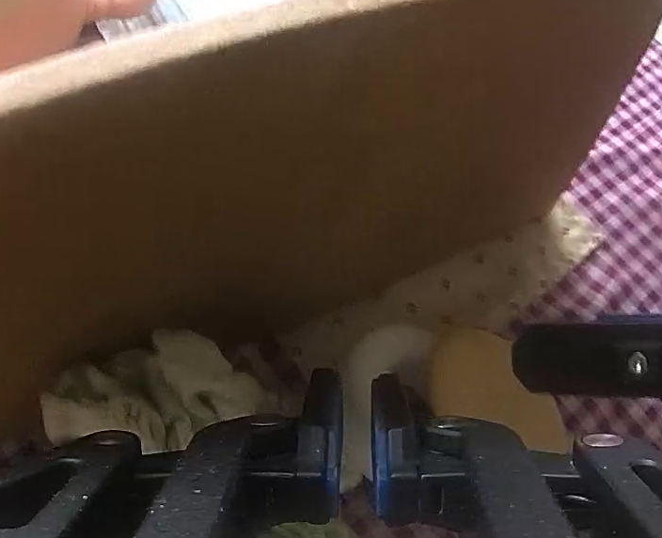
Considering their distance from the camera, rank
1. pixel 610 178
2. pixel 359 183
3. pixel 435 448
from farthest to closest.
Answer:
pixel 610 178 → pixel 359 183 → pixel 435 448

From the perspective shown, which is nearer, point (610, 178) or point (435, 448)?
point (435, 448)

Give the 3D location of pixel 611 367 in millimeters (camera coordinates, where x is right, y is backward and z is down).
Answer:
(67, -159, 24)

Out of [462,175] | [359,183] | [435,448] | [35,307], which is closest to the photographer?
[435,448]

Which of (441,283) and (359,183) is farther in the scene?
(441,283)

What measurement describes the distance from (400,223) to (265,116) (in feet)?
0.238

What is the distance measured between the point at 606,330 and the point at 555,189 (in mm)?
85

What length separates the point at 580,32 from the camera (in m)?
0.158

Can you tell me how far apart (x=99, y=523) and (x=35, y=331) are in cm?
6.9

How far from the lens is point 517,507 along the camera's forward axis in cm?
8.1

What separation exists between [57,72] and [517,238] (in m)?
0.181

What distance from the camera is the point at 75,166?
11.2cm

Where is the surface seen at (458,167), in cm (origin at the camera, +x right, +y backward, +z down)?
(3.4, -18.3, -2.7)

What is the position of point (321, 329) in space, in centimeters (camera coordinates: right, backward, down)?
(-0.3, -21.4, 1.8)

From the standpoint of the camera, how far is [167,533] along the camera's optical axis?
0.076 metres

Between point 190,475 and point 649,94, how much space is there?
0.294 meters

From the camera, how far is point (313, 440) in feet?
0.365

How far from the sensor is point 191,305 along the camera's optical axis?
0.168 m

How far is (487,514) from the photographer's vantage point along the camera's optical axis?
0.080 m

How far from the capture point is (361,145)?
0.151m

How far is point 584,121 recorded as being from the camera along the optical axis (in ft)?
0.652

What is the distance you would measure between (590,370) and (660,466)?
0.078m

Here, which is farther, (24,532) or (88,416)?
(88,416)
